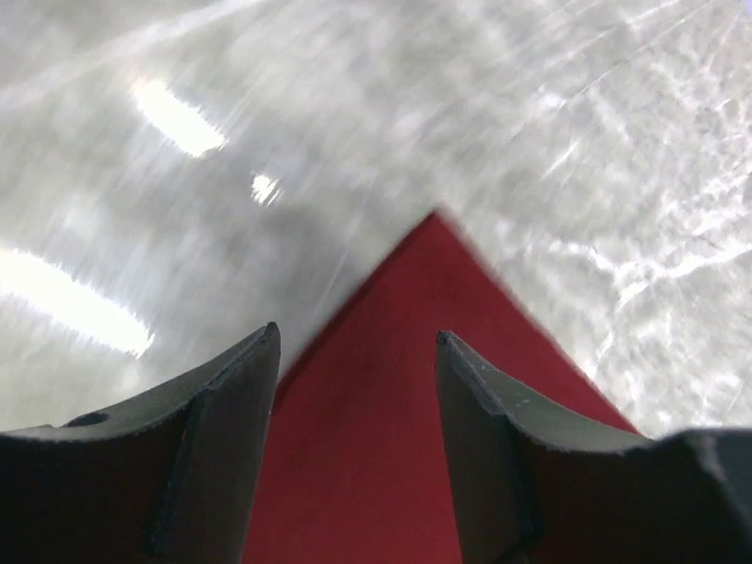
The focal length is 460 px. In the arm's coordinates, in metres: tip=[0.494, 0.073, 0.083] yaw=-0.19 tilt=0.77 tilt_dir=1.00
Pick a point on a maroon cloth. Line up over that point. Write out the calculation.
Maroon cloth: pixel (354, 487)
Spot straight below the gripper: (313, 299)
Error right in the picture ≈ 0.021 m
Error up in the picture ≈ -0.102 m
Picture right, in the arm's axes = (cos(yaw), sin(yaw)) = (cos(-0.19), sin(-0.19)) = (0.982, -0.189)
Picture up, in the arm's axes = (-sin(yaw), cos(yaw)) = (0.189, 0.982)
Move = error right × picture right + error up × picture up = 0.021 × (0.982, -0.189) + (-0.102) × (0.189, 0.982) = (0.001, -0.104) m
New position = tip + move = (0.494, 0.073) + (0.001, -0.104) = (0.495, -0.031) m
Distance to move = √(0.001² + (-0.104)²) = 0.104 m
Lined up to begin with (within 0.02 m)? 0.104 ≥ 0.02, so no
